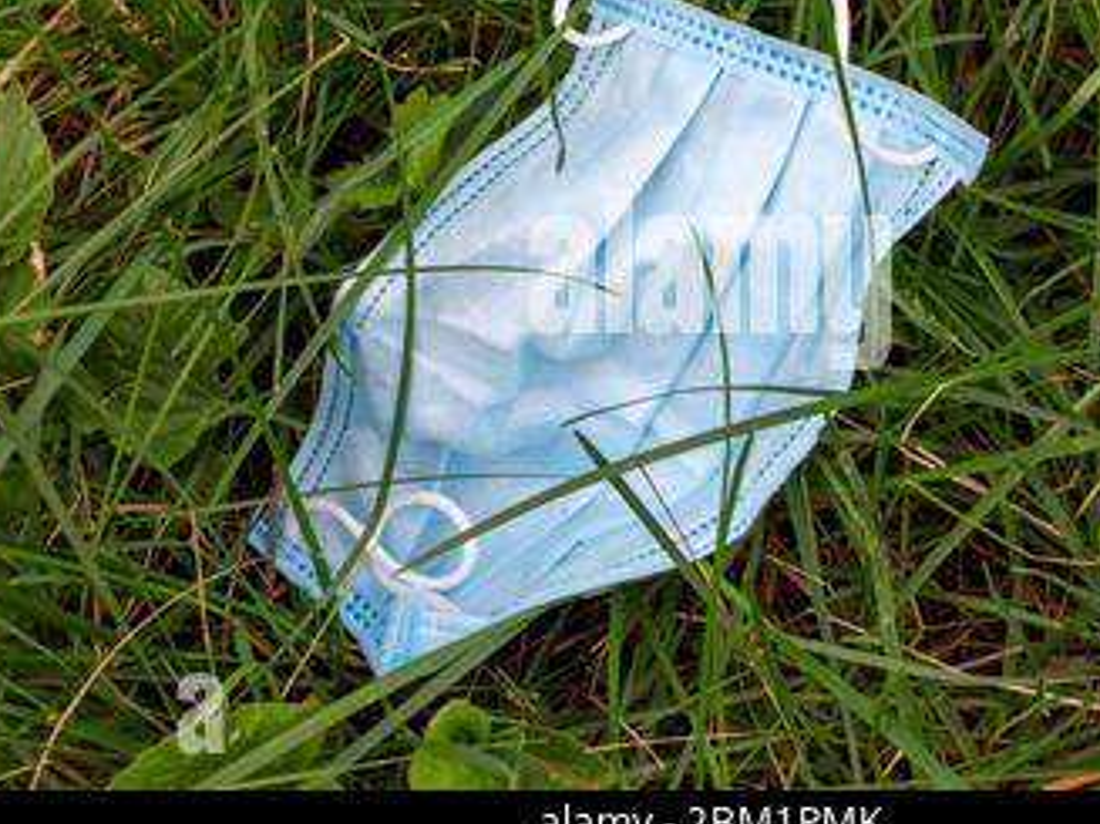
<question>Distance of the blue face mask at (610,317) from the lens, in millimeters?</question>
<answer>685 mm</answer>
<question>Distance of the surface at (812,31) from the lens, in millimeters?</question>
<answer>686 mm</answer>
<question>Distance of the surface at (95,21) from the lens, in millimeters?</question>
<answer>679 mm</answer>
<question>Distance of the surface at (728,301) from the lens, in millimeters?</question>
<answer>689 mm</answer>
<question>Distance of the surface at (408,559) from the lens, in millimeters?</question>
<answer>687 mm</answer>
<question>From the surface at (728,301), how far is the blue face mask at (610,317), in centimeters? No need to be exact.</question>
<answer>3 cm</answer>
